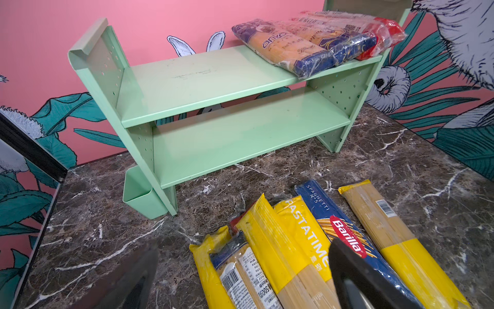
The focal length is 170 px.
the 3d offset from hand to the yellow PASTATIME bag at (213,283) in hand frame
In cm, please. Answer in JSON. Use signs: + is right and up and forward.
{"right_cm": -4.9, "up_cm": -25.7, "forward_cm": 11.8}
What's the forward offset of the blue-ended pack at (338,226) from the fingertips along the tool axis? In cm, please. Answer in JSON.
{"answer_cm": 18.9}
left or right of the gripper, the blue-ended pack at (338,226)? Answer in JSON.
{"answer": "right"}
